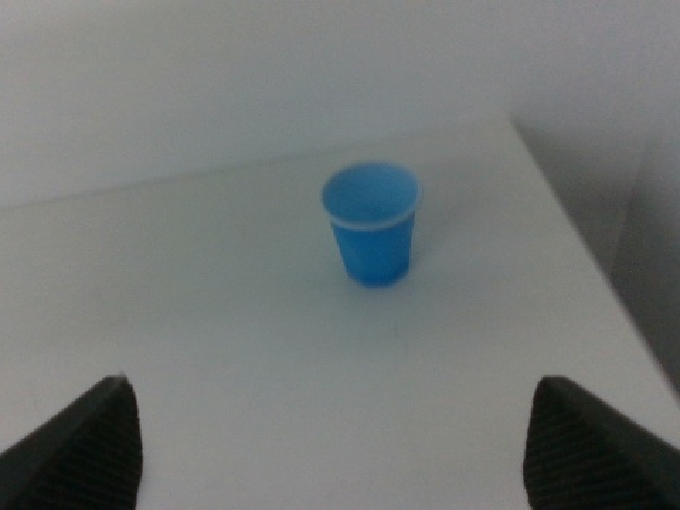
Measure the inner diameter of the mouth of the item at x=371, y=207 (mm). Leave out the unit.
61
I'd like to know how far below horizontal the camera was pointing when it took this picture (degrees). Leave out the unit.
44
